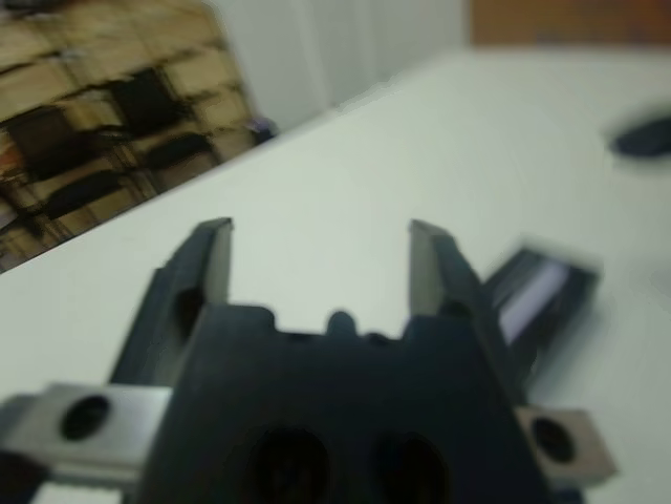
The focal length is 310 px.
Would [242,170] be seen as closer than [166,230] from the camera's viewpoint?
No

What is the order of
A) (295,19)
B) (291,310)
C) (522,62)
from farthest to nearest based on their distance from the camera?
(295,19), (522,62), (291,310)

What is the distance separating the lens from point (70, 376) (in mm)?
287

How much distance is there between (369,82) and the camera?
2.844 m

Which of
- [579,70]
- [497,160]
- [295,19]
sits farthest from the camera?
[295,19]

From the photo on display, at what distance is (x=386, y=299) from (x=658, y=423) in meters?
0.174

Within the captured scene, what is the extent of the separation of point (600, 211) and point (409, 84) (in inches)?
25.54

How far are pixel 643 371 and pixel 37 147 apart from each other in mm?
2741

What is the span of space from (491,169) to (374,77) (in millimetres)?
2886

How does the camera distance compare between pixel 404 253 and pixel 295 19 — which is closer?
pixel 404 253

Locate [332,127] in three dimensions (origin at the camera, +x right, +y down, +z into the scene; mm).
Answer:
(35, -275, 675)

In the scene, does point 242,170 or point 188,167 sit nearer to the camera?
point 242,170

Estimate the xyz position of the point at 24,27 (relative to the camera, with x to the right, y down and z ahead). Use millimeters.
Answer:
(-1851, -1428, 1852)

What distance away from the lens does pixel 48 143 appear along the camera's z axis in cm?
196.2

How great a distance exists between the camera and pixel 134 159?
2.337m

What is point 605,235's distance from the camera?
0.263 m

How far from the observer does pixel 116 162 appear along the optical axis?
7.508 ft

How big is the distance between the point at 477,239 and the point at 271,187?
327 millimetres

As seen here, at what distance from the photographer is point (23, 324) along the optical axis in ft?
1.226

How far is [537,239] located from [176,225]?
47.0 centimetres

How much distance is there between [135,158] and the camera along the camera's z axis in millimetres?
2336

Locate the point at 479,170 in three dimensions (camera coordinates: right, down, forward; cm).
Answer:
(20.6, -10.5, 39.2)

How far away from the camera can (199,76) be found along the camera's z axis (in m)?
2.467
